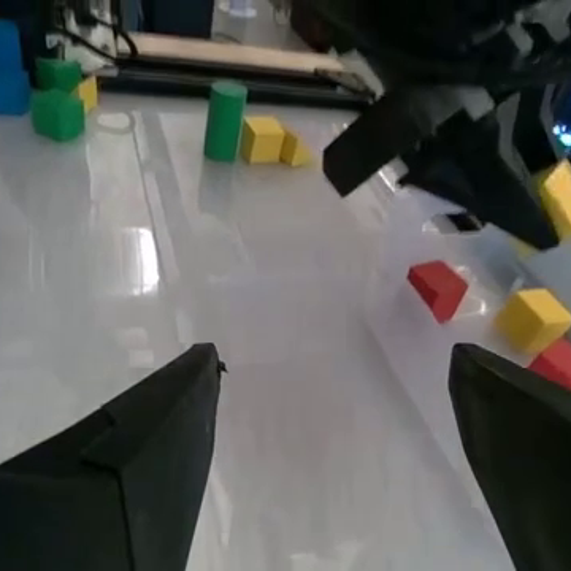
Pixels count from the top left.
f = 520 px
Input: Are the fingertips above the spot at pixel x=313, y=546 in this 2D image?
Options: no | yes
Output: yes
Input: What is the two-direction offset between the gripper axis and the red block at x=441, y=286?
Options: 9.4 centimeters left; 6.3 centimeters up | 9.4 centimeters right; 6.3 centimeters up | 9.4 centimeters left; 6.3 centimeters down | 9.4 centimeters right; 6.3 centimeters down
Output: 9.4 centimeters right; 6.3 centimeters down
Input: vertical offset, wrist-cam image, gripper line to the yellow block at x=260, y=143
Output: 1.1 centimeters up
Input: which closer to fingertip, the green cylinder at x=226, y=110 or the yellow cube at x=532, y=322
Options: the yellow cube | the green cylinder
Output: the yellow cube
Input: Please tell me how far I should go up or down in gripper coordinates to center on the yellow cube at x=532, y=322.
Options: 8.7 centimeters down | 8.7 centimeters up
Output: 8.7 centimeters down
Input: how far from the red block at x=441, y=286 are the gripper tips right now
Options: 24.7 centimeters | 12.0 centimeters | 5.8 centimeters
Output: 24.7 centimeters
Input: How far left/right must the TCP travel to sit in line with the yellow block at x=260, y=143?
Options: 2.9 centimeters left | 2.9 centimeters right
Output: 2.9 centimeters left
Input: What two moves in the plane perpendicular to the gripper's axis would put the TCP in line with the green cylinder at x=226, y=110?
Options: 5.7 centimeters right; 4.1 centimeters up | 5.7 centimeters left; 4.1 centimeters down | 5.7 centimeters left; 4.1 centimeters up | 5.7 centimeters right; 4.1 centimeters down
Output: 5.7 centimeters left; 4.1 centimeters up
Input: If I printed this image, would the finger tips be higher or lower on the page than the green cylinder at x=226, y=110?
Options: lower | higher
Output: lower
